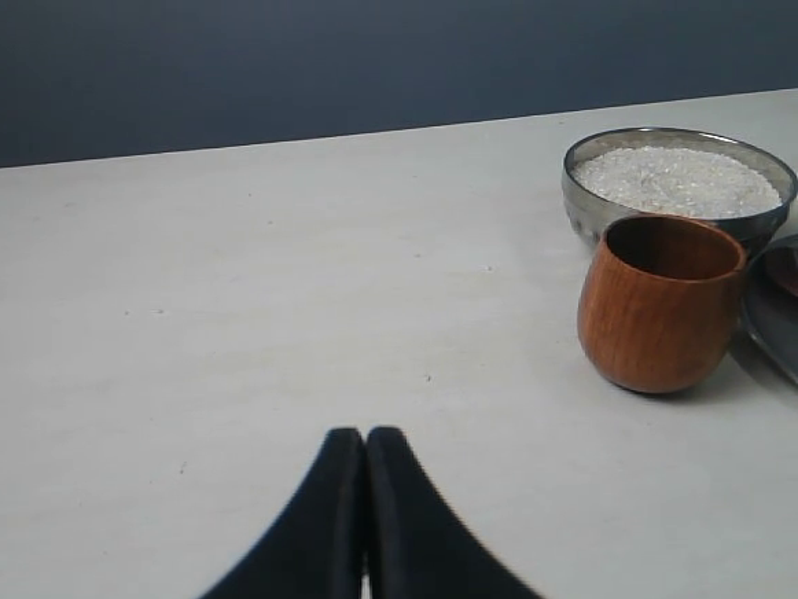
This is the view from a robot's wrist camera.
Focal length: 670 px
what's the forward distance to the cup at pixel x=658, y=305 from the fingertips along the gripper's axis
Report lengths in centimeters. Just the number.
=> 20
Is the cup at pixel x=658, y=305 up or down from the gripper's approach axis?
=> down
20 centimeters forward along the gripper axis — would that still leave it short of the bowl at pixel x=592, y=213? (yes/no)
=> Yes
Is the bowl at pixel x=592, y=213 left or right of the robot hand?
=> right
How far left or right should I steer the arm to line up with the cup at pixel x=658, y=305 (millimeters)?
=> right by 140
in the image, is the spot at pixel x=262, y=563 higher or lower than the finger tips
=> Lower
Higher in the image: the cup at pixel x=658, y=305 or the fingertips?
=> The cup at pixel x=658, y=305
